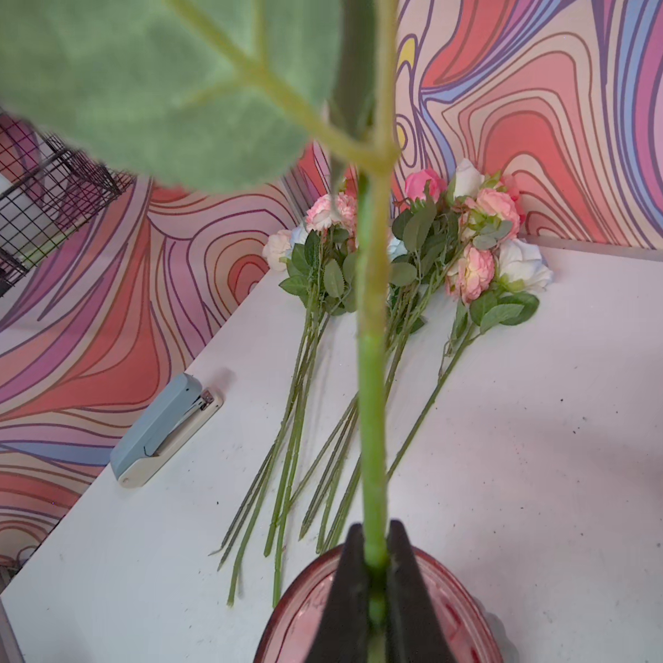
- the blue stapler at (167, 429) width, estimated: 0.06 metres.
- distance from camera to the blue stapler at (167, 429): 0.49 metres.
